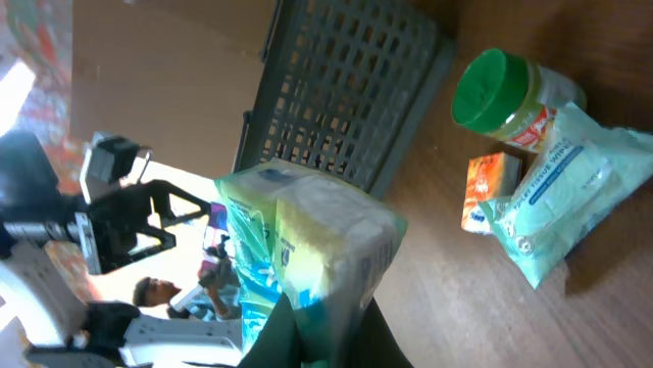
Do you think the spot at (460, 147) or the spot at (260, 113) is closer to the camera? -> The spot at (460, 147)
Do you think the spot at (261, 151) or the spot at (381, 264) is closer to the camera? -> The spot at (381, 264)
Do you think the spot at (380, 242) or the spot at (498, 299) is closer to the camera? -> The spot at (380, 242)
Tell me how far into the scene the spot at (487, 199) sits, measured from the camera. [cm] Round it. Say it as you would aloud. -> Thirty-one centimetres
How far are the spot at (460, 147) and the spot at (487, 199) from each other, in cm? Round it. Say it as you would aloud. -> Fourteen centimetres
